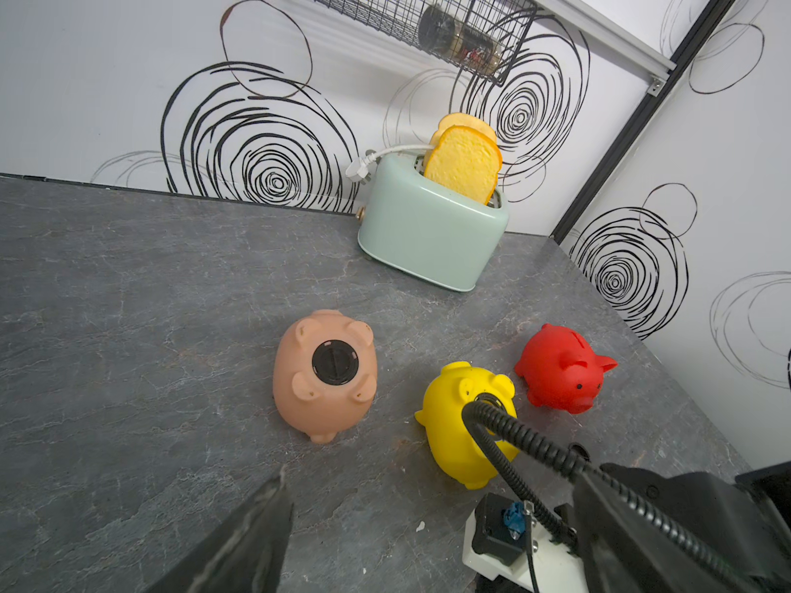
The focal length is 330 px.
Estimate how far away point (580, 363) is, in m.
0.441
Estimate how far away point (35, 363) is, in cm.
31.1
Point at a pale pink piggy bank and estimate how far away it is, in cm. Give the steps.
Location: (326, 359)
Endpoints: (273, 374), (376, 378)
Apparent size = √((376 − 273)² + (378 − 374)²) = 103 px
Physical size ≈ 9.5 cm
Distance = focal length × physical size ÷ apparent size = 330 × 9.5 ÷ 103 = 30.4 cm
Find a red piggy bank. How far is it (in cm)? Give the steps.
Location: (560, 367)
Endpoints: (540, 405), (582, 337)
Apparent size = √((582 − 540)² + (405 − 337)²) = 80 px
Physical size ≈ 11.0 cm
Distance = focal length × physical size ÷ apparent size = 330 × 11.0 ÷ 80 = 45.4 cm
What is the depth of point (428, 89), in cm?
60.4
